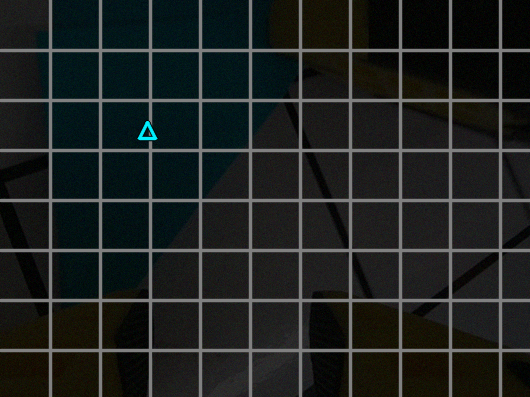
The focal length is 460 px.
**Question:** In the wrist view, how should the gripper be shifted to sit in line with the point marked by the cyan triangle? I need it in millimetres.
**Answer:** Adjust 24 mm to the left and 16 mm up.

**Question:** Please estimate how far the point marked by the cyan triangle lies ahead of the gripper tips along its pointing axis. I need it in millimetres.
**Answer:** The point marked by the cyan triangle: 53 mm.

